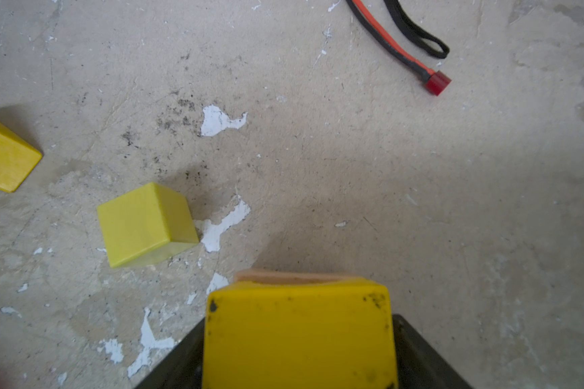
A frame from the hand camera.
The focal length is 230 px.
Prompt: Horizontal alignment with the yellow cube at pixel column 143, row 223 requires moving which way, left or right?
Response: left

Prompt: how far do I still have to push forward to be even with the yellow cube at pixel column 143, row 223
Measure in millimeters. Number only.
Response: 30

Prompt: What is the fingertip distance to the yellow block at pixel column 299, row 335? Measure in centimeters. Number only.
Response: 2.9

